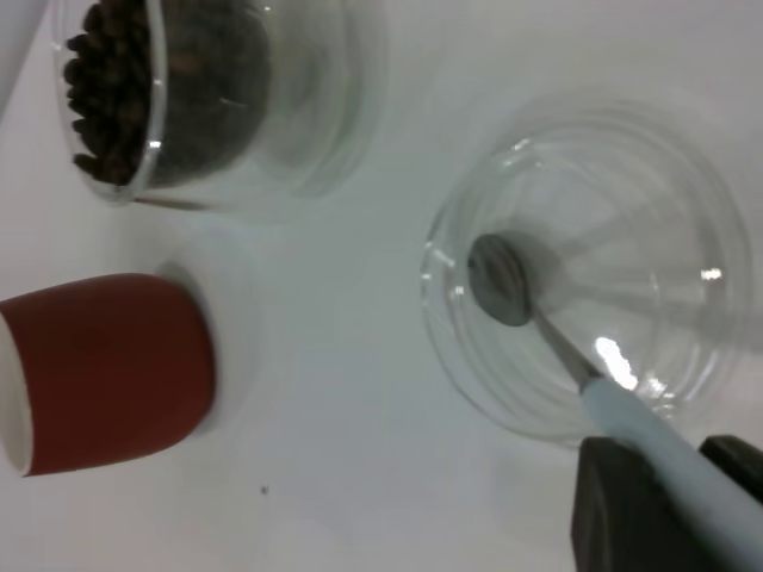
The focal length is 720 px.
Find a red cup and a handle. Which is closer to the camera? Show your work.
Red cup: pixel (107, 358), depth ≈ 32.7 cm
Handle: pixel (724, 515), depth ≈ 11.5 cm
Comparison: 11.5 < 32.7
Answer: handle
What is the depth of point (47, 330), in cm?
32.0
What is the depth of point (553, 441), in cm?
21.5
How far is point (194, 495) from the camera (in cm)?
40.7
